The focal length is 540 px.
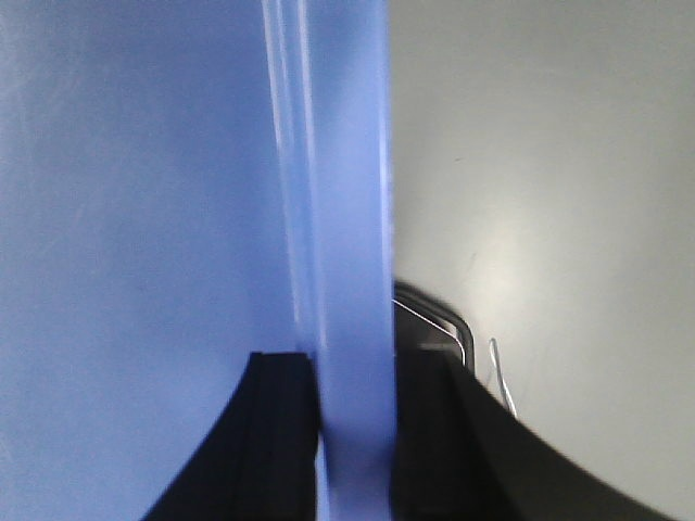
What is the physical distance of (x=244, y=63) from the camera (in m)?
0.16

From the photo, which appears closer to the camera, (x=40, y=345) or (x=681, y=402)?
(x=40, y=345)

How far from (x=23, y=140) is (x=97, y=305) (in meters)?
0.05

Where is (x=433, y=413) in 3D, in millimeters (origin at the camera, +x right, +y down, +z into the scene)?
(14, 28, 90)

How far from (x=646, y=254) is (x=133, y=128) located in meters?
1.00

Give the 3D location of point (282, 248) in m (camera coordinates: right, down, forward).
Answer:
(-0.020, 0.002, 0.168)

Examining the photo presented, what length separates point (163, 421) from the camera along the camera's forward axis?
0.599ft

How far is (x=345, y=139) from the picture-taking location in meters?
0.10

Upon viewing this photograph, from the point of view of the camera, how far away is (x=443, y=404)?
9.2cm

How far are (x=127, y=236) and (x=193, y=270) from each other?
2.2 cm

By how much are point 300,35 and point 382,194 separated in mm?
33

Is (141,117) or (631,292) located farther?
(631,292)

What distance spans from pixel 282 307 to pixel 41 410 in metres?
0.09

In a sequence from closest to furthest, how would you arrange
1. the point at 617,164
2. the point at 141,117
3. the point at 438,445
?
the point at 438,445, the point at 141,117, the point at 617,164

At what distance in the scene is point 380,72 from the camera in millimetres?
92

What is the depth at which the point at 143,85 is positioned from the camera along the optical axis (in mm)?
153

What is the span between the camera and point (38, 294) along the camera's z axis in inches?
6.56

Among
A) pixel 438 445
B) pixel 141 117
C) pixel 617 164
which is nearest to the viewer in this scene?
pixel 438 445

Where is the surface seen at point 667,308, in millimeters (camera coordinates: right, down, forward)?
(574, 118, 972)

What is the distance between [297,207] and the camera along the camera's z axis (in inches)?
6.33

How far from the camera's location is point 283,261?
0.17m

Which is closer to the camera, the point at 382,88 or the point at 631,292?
the point at 382,88

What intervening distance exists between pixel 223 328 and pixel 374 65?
0.362ft
